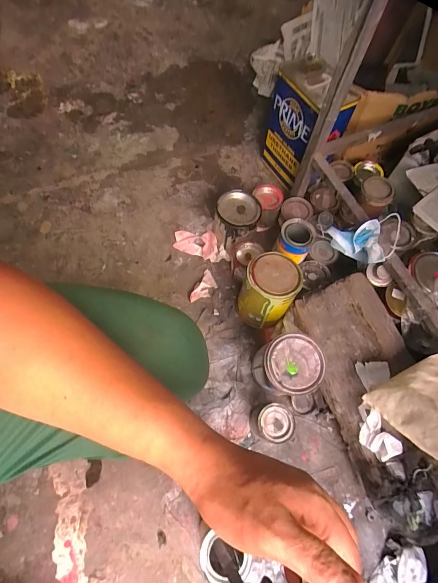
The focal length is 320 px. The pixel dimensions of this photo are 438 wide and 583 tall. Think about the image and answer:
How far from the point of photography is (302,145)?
27.81 inches

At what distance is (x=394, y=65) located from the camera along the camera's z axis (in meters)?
0.862

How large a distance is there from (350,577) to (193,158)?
0.869 m

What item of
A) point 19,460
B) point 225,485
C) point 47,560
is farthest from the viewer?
point 47,560

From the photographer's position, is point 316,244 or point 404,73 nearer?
point 316,244

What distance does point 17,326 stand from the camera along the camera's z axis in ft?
0.787

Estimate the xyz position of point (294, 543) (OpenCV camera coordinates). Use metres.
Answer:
(0.045, 0.151, 0.194)

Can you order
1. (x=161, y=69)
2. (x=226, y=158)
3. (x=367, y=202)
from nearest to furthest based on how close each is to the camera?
(x=367, y=202) < (x=226, y=158) < (x=161, y=69)

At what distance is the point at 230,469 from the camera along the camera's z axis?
9.07 inches

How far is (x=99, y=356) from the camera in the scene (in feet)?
0.842

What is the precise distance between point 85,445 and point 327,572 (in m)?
0.234

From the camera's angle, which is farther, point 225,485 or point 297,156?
point 297,156

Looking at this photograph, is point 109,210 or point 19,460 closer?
point 19,460

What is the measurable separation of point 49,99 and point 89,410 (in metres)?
1.045

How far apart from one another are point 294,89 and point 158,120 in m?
0.455

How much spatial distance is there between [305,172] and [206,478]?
2.076ft

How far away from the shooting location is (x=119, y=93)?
3.137ft

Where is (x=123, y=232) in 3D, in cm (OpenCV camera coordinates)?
(-22.8, -14.1, 77.6)

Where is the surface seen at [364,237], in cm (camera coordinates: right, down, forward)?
(26.3, -9.7, 58.6)

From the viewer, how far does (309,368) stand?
542mm

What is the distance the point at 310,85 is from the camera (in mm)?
628

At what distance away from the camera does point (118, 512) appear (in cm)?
55.8

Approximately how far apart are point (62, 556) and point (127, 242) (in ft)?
1.979
